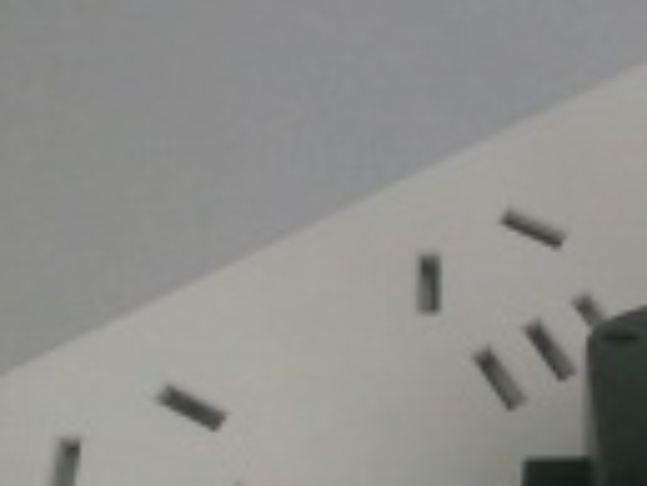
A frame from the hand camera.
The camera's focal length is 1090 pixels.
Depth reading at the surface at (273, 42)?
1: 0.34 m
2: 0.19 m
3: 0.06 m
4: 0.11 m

2

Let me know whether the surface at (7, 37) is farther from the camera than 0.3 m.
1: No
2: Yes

1

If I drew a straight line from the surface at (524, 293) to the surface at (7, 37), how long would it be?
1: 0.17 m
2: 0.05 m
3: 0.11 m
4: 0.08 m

3

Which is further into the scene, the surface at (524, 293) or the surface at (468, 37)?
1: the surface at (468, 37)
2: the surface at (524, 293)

1

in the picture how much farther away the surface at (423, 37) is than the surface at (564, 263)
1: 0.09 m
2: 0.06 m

2

